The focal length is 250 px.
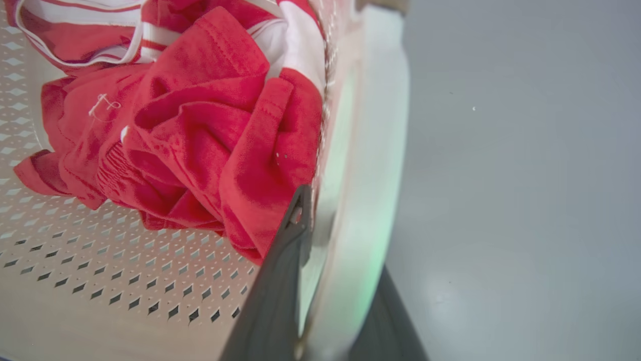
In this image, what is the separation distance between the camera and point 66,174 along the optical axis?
0.632 feet

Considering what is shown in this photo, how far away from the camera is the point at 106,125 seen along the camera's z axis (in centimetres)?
18.1

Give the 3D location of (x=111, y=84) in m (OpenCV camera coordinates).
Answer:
(-0.159, -0.072, 0.179)

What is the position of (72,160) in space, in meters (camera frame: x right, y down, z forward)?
(-0.203, -0.016, 0.192)

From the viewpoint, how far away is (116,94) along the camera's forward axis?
17.8 centimetres

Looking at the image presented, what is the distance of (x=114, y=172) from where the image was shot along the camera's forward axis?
0.551 ft

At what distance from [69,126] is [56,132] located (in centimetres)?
2.2

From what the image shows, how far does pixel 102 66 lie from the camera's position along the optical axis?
0.617 feet

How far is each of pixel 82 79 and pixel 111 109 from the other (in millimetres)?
50

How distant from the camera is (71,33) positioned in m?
0.182

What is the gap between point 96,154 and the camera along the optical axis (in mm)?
187

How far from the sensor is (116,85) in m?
0.178

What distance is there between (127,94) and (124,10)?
0.220 feet

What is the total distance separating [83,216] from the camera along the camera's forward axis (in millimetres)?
214

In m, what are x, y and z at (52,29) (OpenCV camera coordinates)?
(-0.215, -0.121, 0.179)
